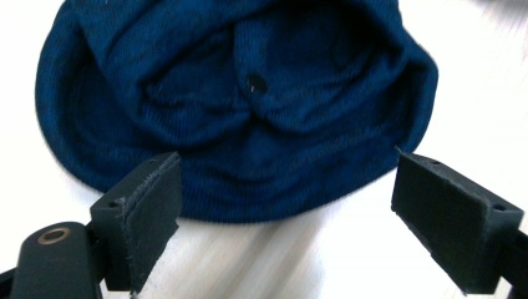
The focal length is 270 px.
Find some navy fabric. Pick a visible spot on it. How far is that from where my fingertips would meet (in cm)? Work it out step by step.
Where the fingertips would meet: at (287, 167), depth ≈ 11.4 cm
Navy fabric: at (243, 106), depth ≈ 12.9 cm
Ahead = object depth - fingertip depth = 12.9 - 11.4 = 1.5 cm
Right of the fingertips ≈ -1.9 cm
Down from the fingertips ≈ -2.8 cm
Distance = √(ahead² + right² + down²) = √(1.5² + (-1.9)² + (-2.8)²) = 3.7 cm
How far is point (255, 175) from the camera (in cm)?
12.6
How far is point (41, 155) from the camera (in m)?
0.142
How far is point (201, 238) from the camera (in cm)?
13.7
